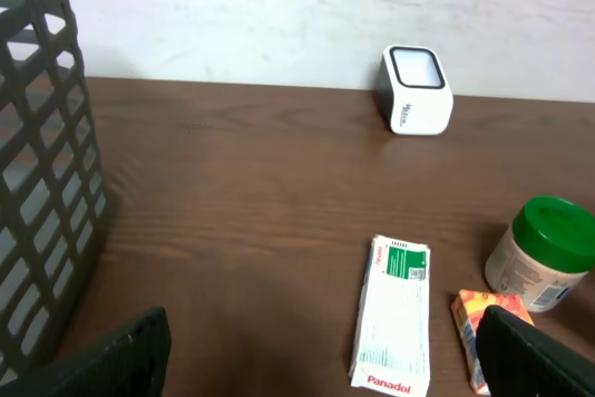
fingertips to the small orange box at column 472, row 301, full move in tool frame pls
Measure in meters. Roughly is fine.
right by 0.12 m, down by 0.13 m, forward by 0.15 m

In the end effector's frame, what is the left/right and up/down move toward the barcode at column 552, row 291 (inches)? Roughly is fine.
right by 7 in, down by 5 in

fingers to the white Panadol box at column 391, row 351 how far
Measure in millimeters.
183 mm

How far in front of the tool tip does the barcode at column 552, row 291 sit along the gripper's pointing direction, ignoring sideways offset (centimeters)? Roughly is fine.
16 cm

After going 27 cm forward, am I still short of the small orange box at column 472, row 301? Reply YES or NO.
NO

